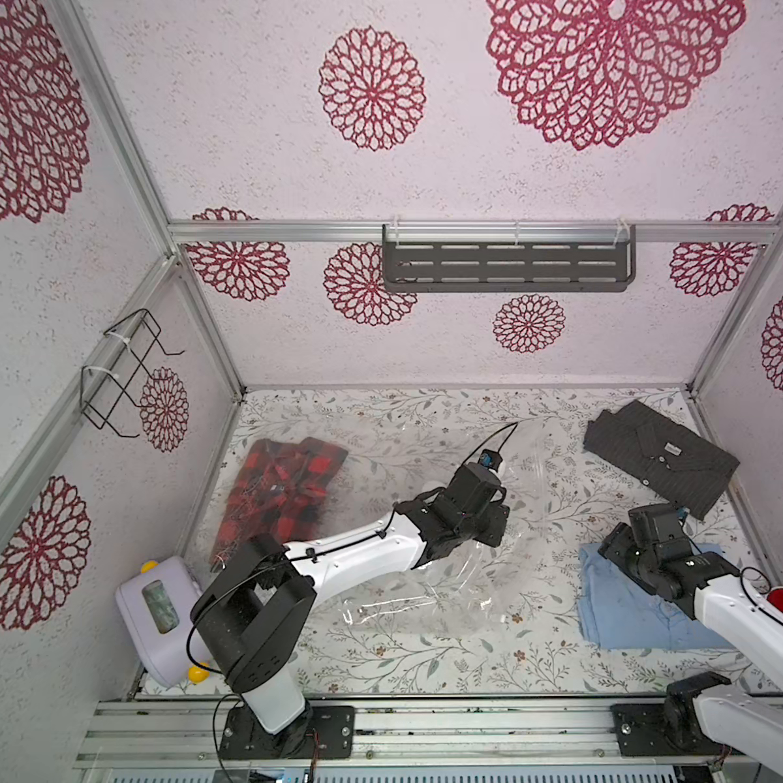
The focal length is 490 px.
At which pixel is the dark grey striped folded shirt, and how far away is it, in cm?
(651, 447), 109.3 cm
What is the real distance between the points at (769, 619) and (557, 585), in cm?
42.3
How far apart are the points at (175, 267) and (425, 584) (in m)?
0.792
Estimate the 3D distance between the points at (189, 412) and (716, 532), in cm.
113.8
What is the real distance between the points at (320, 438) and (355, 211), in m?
0.497
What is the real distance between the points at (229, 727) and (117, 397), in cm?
54.8
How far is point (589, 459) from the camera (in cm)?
109.7
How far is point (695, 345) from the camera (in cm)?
118.1
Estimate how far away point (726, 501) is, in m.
1.031
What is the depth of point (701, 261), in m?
1.023
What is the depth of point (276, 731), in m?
0.628
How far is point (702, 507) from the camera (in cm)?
99.3
